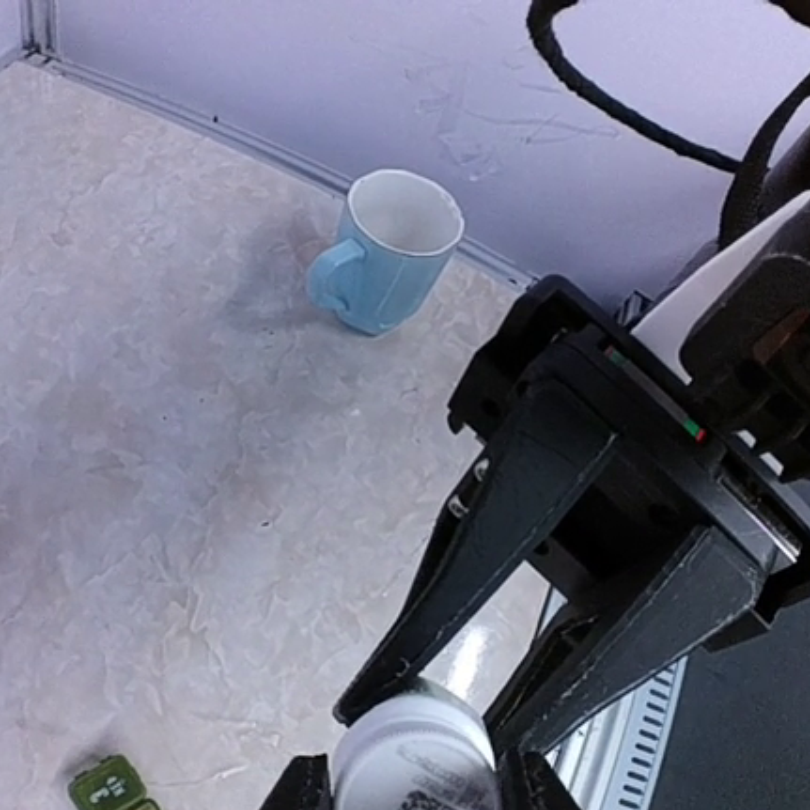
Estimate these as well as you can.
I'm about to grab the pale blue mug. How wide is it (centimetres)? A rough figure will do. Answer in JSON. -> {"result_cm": 8}
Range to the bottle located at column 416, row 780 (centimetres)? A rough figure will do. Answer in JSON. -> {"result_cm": 9}
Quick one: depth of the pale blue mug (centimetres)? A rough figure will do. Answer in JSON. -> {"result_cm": 44}
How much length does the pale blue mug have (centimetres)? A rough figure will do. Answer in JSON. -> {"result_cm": 12}
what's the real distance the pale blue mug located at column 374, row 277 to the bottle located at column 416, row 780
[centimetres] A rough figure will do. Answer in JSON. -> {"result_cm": 39}
